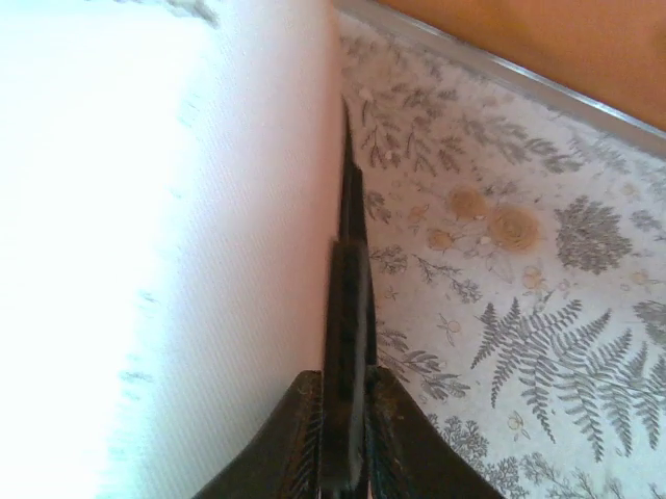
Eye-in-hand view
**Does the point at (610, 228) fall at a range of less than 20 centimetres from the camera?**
No.

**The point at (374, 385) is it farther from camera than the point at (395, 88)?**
No.

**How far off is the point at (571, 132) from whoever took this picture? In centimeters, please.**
Close to 33.4 centimetres.

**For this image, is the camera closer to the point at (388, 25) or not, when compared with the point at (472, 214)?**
No.

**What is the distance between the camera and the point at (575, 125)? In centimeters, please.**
That's 33.6 centimetres.

